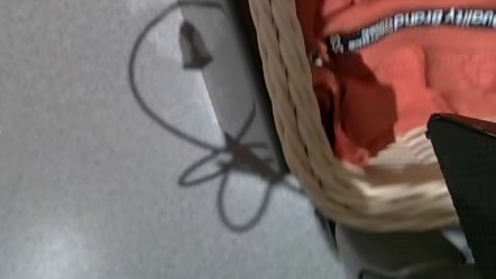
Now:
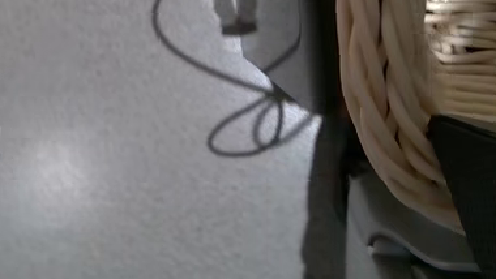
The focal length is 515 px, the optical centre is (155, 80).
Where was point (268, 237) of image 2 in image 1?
out of view
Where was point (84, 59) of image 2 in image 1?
[82, 152]
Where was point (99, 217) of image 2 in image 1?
out of view
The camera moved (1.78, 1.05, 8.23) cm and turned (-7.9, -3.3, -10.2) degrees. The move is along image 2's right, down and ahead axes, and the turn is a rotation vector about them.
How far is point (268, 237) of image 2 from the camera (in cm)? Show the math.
Match in image 1: out of view, so can't triangulate
Depth ≈ 53.5 cm
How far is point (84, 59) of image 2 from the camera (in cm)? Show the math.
Match in image 1: (82, 152)
Lens distortion: small
Without the rotation = (82, 152) rotated by (7.9, 3.3, 10.2) degrees = (107, 69)
Disparity in x = 107 - 84 = 23 px
Pixels from centre = 107 - 155 = -48 px
Depth = (focal length × move right - pixels from centre × move ahead) / disparity = (515 × 1.78 - (-48) × 8.23) / 23 = (916.7 - (-395.04)) / 23 = 1311.74 / 23 = 57.0 cm
